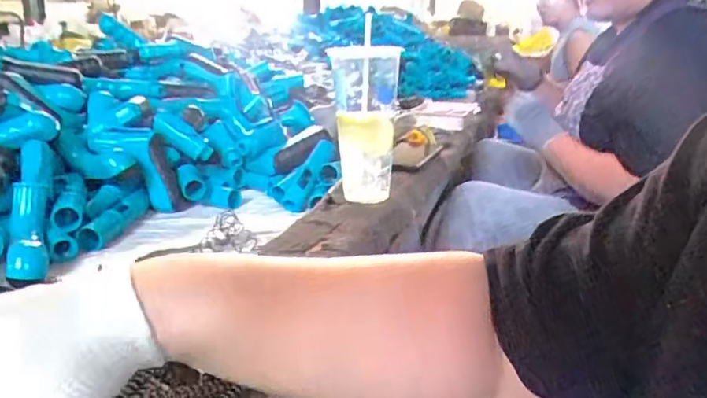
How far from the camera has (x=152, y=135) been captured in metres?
0.826

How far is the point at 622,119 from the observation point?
1.244 m

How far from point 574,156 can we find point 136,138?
3.189 feet

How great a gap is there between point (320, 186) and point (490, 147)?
3.485ft

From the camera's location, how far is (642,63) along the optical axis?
1232 millimetres

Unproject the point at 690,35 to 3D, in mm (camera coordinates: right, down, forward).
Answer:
(700, -342, 1201)

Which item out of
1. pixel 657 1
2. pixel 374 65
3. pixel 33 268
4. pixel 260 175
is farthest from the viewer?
pixel 657 1

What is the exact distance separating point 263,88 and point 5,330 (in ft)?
3.929

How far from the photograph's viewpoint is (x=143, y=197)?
0.817 m

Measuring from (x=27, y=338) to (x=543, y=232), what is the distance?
25.1 centimetres

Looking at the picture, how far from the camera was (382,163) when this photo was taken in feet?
2.430

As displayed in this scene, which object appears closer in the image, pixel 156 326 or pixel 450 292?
pixel 156 326

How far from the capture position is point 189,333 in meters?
0.253

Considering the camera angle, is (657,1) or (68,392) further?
(657,1)

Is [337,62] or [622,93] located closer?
[337,62]

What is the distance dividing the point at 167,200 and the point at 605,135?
36.50 inches

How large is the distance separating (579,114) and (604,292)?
1109 mm

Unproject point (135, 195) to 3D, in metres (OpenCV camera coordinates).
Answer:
(-0.307, -0.005, 0.814)

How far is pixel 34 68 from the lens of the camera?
959mm

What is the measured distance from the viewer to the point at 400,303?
29.9cm

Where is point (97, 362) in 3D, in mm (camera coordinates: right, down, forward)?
(-104, 66, 234)

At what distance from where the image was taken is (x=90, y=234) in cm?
68.0

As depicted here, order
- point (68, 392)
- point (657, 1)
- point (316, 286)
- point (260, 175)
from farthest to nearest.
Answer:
point (657, 1) → point (260, 175) → point (316, 286) → point (68, 392)
